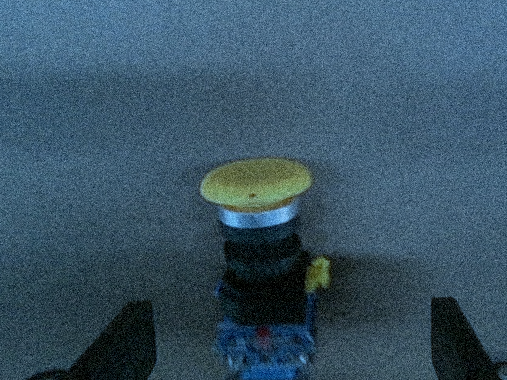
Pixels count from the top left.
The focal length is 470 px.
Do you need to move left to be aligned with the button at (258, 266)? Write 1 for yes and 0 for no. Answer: 1
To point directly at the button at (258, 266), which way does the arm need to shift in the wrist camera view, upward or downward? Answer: up
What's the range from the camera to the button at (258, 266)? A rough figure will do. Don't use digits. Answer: sixteen centimetres
